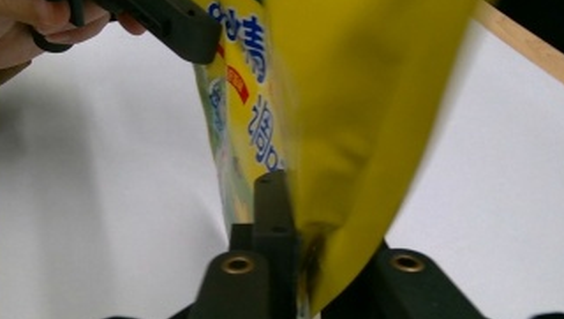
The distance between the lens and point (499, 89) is 37.5 centimeters.
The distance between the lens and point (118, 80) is 35.3 centimeters.
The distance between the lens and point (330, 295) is 8.0 centimeters.
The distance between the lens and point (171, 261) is 24.4 centimeters.
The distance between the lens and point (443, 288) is 6.4 centimeters.
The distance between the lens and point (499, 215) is 28.2 centimeters.
